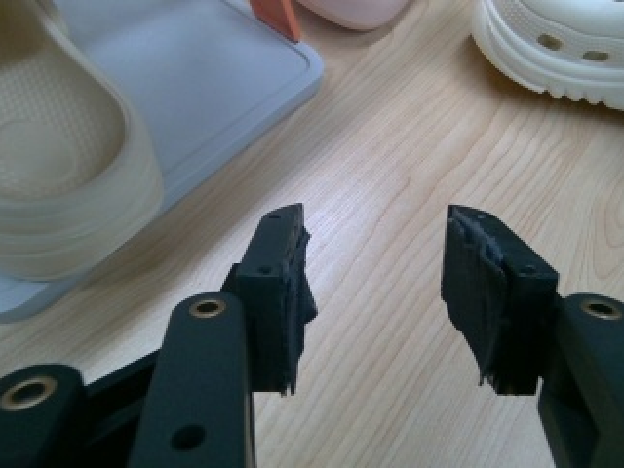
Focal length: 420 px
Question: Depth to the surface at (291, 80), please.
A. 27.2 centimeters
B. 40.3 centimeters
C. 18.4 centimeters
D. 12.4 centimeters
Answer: A

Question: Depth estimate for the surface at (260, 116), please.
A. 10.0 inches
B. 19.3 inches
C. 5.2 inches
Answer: A

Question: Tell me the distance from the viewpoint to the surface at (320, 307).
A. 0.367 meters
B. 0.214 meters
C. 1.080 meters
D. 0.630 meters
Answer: B

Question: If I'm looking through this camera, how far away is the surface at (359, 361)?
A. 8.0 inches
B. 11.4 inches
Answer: A

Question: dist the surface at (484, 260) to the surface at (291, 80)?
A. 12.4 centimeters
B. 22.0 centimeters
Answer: B

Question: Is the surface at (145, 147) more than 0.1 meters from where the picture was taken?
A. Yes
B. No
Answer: A

